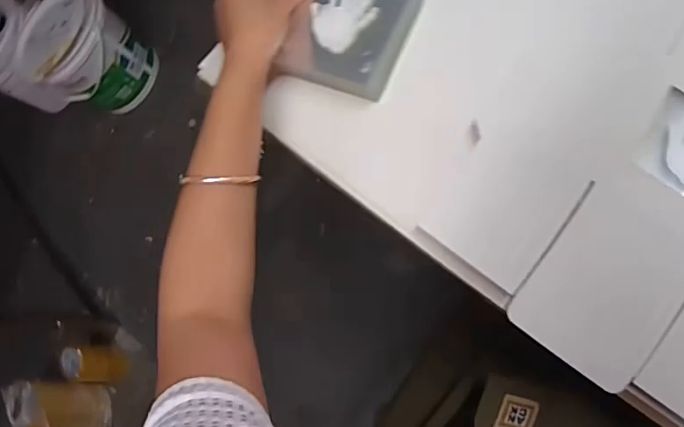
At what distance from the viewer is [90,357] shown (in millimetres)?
1365

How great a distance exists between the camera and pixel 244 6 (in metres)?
0.447

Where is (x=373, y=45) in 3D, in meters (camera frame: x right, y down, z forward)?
(0.027, -0.148, 0.459)

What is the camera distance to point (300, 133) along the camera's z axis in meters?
0.502

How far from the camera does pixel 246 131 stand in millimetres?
433

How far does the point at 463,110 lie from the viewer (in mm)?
441

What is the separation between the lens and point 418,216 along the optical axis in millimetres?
436

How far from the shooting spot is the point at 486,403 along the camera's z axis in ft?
1.515

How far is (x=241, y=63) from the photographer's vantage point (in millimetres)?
436

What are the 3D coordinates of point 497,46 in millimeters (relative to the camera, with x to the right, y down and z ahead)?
(137, -145, 445)

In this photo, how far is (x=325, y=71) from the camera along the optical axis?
485 mm

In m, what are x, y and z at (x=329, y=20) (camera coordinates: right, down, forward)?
(-0.012, -0.177, 0.476)
